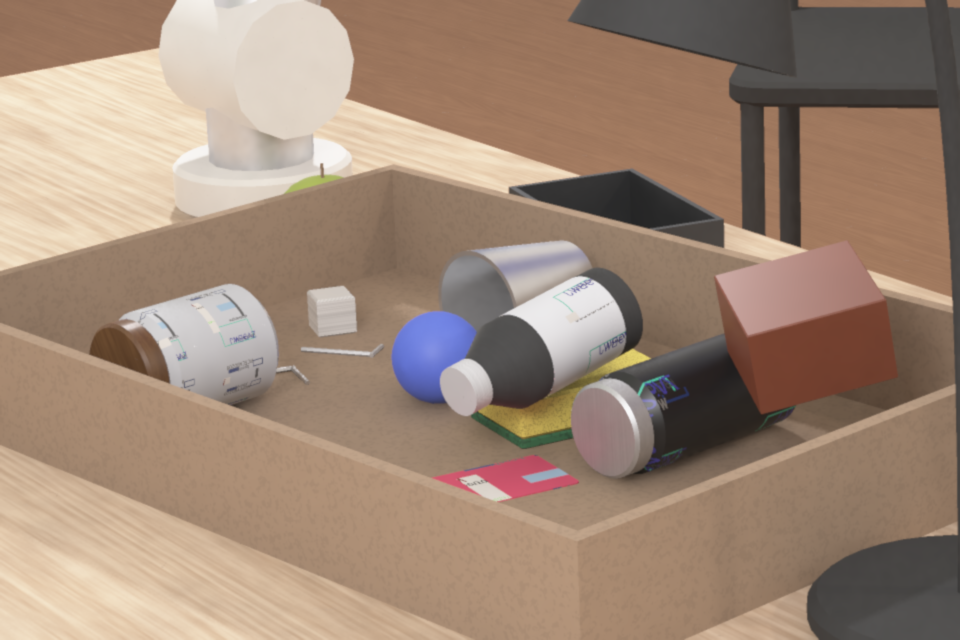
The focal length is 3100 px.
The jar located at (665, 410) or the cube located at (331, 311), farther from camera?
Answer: the cube
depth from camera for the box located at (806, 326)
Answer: 1.71 meters
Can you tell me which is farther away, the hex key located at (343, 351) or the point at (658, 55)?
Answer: the point at (658, 55)
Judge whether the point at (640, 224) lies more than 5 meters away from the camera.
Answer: no
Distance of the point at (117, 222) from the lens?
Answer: 2.33 meters
